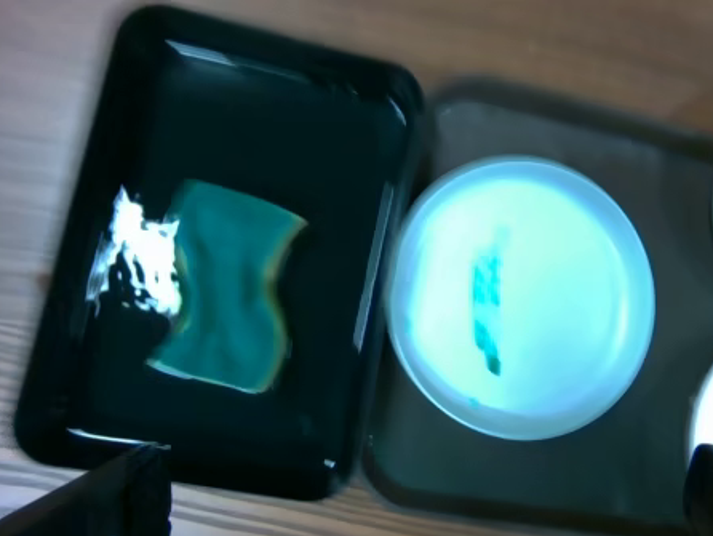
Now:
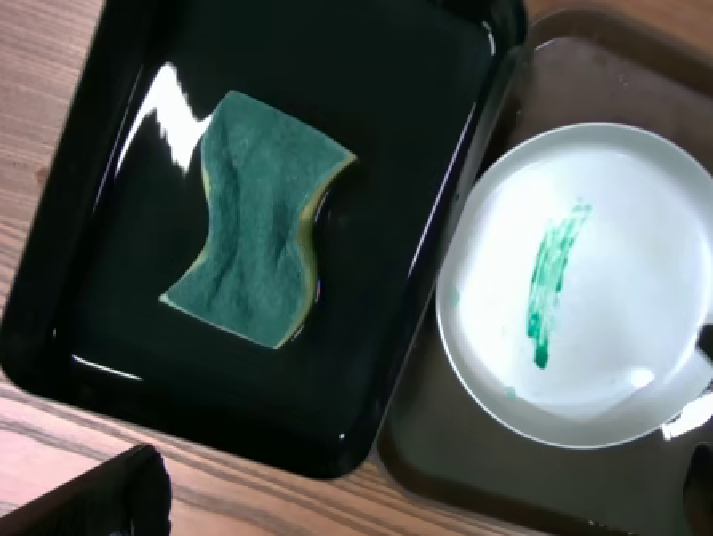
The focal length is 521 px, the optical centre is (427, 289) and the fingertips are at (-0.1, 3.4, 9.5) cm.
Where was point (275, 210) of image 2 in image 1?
[241, 274]
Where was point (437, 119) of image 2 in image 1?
[366, 180]
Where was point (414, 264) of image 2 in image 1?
[370, 301]
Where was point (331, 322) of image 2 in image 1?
[304, 362]
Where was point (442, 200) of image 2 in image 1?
[383, 243]
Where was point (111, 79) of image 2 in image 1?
[92, 189]
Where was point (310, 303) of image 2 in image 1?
[284, 348]
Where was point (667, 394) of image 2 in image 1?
[606, 381]
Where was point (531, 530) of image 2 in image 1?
[517, 525]
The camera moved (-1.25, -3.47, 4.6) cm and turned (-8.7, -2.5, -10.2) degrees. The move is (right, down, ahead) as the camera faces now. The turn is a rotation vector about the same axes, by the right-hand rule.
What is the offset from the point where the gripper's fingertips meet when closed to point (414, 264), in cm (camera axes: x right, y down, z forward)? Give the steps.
Match in image 1: (370, 301)
Lens distortion: small
With the camera's turn undone = (370, 301) rotated by (8.7, 2.5, 10.2) degrees = (398, 214)
Parallax in y = 214 - 264 = -50 px
Pixels from centre = 214 - 289 = -75 px
Depth = (focal length * move down - pixels from centre * move ahead) / parallax = (521 * (-3.47) - (-75) * 4.6) / (-50) = (-1807.87 - (-345)) / (-50) = -1462.87 / (-50) = 29.3 cm
Right of the camera = (x - centre x) * depth / focal length = (414 - 427) * 29.3 / 521 = -0.7 cm
Down from the camera = (y - centre y) * depth / focal length = (264 - 289) * 29.3 / 521 = -1.4 cm
From the fingertips = (right, down, depth) - fingertips = (-0.7, -1.4, 29.3) - (-0.1, 3.4, 9.5) = (-0.6, -4.8, 19.8) cm
Between the fingers? no
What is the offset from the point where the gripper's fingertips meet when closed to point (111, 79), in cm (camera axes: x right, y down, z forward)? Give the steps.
Match in image 1: (92, 189)
Lens distortion: small
With the camera's turn undone = (92, 189) rotated by (8.7, 2.5, 10.2) degrees = (138, 50)
Parallax in y = 50 - 79 = -29 px
Pixels from centre = 50 - 289 = -239 px
Depth = (focal length * move down - pixels from centre * move ahead) / parallax = (521 * (-3.47) - (-239) * 4.6) / (-29) = (-1807.87 - (-1099.4)) / (-29) = -708.47 / (-29) = 24.4 cm
Right of the camera: about -15.0 cm
Down from the camera: about -10.0 cm
From the fingertips = (right, down, depth) - fingertips = (-15.0, -10.0, 24.4) - (-0.1, 3.4, 9.5) = (-14.9, -13.4, 14.9) cm
Between the fingers? no
